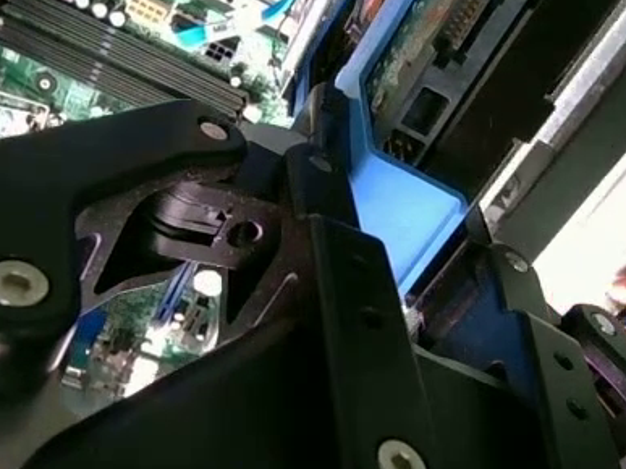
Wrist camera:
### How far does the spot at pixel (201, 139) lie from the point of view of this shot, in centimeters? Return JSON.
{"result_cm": 10.4}

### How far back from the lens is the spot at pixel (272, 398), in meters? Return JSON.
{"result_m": 0.076}

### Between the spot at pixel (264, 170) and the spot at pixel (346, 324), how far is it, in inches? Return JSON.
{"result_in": 1.7}

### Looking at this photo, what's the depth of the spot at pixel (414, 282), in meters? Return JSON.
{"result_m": 0.138}

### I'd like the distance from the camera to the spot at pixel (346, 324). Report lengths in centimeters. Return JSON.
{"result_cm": 8.0}

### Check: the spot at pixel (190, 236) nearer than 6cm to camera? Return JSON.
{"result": false}

